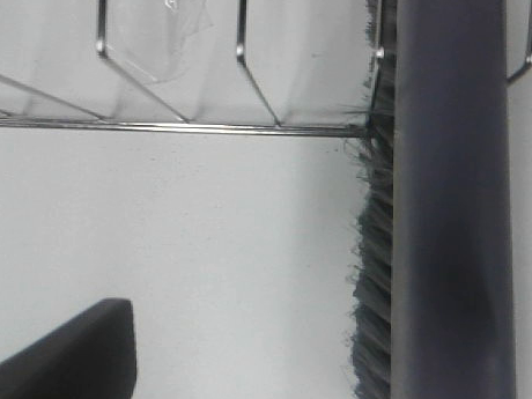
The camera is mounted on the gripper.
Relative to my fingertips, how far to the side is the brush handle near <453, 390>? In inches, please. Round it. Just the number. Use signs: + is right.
+1
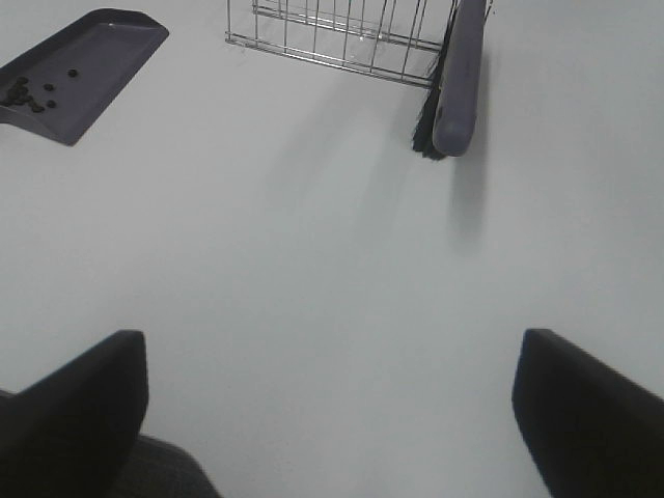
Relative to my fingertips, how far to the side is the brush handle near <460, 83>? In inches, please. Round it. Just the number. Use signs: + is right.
+4
